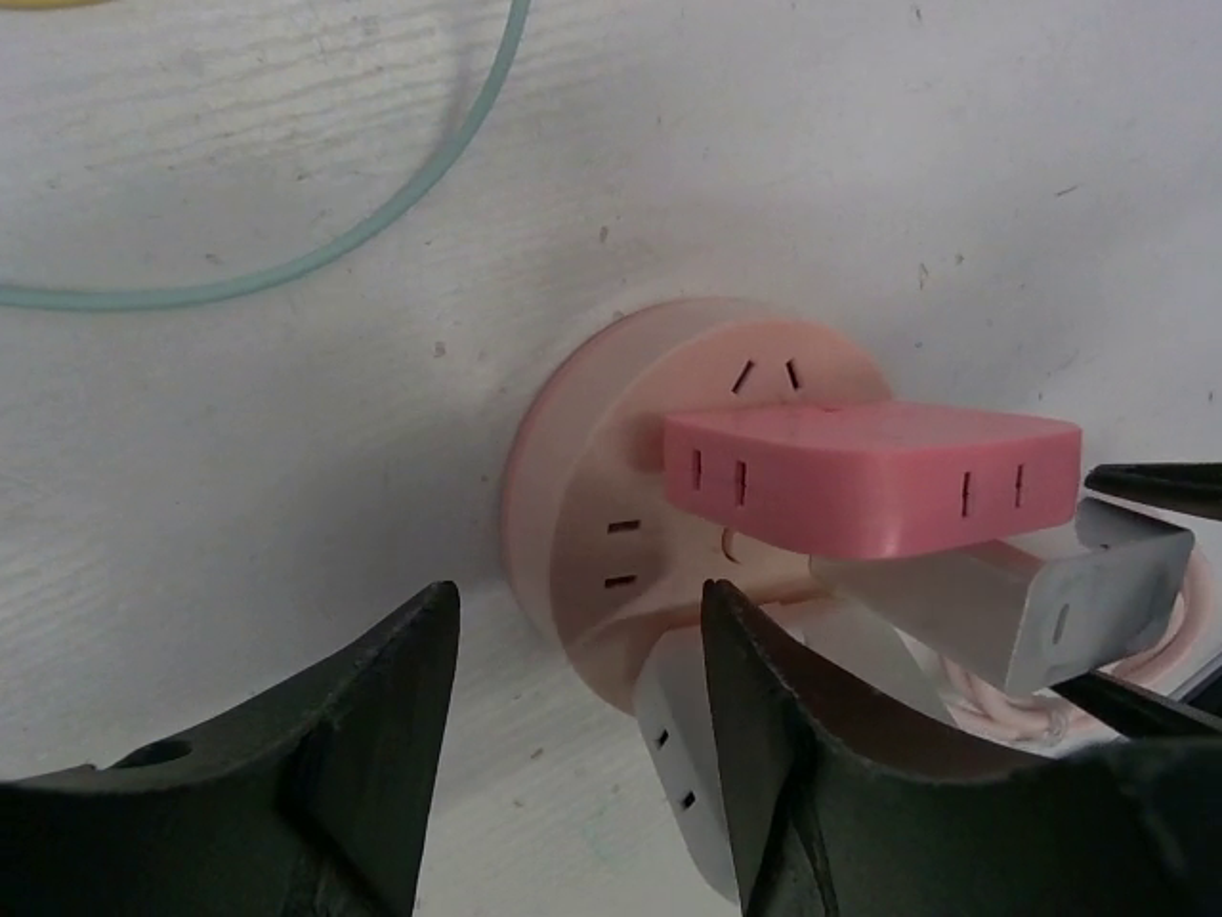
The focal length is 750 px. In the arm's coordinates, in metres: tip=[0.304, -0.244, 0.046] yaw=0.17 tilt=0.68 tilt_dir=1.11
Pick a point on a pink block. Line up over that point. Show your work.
Pink block: pixel (884, 478)
Spot straight below the gripper: (565, 570)
Gap right in the picture ~ 0.031 m
Gap up in the picture ~ 0.032 m
Picture right, in the arm's axes = (cos(yaw), sin(yaw)) = (cos(0.17), sin(0.17)) = (0.986, 0.169)
Picture up, in the arm's axes = (-sin(yaw), cos(yaw)) = (-0.169, 0.986)
Move = gap right * picture right + gap up * picture up = 0.031 * (0.986, 0.169) + 0.032 * (-0.169, 0.986) = (0.025, 0.037) m
Goal = tip + move = (0.304, -0.244) + (0.025, 0.037) = (0.329, -0.207) m
Distance to move = sqrt(0.025**2 + 0.037**2) = 0.045 m
Lined up before moving (within 0.02 m)? 0.045 >= 0.02, so no
